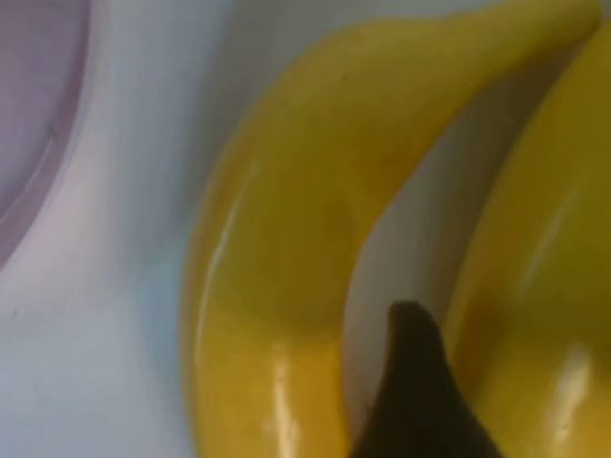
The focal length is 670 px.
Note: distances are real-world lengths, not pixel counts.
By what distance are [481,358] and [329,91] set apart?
2.21 inches

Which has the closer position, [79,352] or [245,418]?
[245,418]

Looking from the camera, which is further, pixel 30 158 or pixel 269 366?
pixel 30 158

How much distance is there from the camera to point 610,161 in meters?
0.11

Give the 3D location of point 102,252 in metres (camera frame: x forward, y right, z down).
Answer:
(0.168, -0.051, 0.006)

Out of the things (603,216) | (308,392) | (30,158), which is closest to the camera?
(603,216)

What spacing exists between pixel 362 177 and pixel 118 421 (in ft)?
0.32

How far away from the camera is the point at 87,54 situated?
0.15 m

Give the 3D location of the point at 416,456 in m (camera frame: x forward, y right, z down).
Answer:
(0.071, 0.012, 0.024)

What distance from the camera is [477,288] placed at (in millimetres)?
123

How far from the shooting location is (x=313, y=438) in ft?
0.45

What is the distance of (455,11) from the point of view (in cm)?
14.5

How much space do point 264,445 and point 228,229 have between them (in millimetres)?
45

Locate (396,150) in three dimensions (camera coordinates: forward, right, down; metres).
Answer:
(0.131, 0.018, -0.015)

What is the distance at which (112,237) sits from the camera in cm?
16.7

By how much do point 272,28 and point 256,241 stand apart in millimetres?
52

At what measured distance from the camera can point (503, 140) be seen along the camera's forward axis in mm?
148

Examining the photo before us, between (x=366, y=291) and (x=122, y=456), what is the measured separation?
0.08 meters

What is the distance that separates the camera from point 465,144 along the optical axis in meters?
0.15

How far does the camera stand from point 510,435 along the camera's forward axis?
0.12 meters

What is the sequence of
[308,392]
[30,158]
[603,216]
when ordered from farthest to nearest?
[30,158] > [308,392] > [603,216]

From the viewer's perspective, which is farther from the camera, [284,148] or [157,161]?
[157,161]

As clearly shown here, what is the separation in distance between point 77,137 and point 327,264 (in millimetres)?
71
